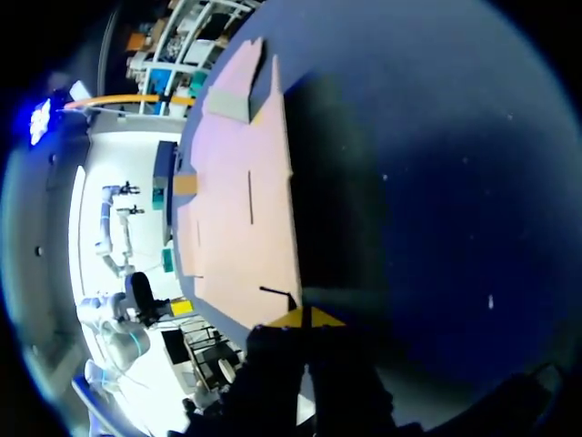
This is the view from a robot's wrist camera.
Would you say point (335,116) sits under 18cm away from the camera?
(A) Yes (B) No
A
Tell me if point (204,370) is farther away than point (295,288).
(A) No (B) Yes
B
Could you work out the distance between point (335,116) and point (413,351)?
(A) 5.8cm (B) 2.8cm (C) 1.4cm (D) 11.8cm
D
